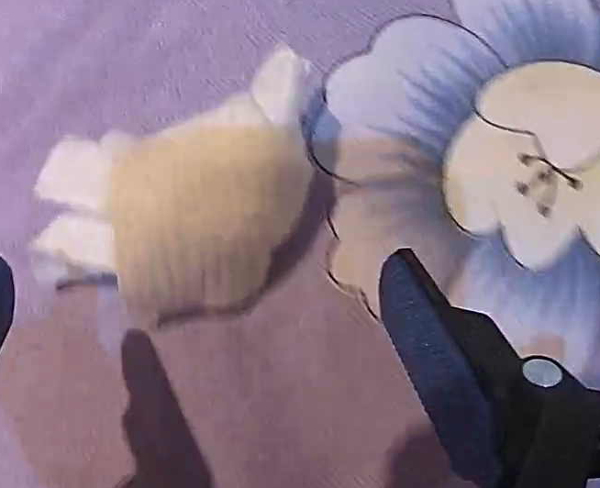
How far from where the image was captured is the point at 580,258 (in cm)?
13.4

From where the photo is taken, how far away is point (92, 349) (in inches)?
6.05

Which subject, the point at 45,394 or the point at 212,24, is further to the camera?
the point at 212,24

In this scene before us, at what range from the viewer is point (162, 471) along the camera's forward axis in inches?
5.51

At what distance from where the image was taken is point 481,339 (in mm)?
92

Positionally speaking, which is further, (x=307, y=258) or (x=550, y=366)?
(x=307, y=258)

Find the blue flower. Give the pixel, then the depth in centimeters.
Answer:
(552, 163), 14.0 centimeters

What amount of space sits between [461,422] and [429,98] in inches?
3.78

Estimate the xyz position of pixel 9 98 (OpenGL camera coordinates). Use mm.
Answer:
(-107, 51, -184)

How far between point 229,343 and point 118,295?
0.036m

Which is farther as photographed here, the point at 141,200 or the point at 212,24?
the point at 212,24

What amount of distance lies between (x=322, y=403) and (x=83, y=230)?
75 mm

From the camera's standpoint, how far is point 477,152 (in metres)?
0.146

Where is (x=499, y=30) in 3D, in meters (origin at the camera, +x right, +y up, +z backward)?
(0.061, 0.059, -0.151)

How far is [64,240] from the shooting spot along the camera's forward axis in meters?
0.141

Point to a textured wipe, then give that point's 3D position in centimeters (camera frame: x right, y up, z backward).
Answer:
(185, 200), at (-2.8, 1.1, -13.6)

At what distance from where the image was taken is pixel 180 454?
141 mm

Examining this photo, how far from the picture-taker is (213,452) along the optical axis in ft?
0.460

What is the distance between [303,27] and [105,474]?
14.5cm
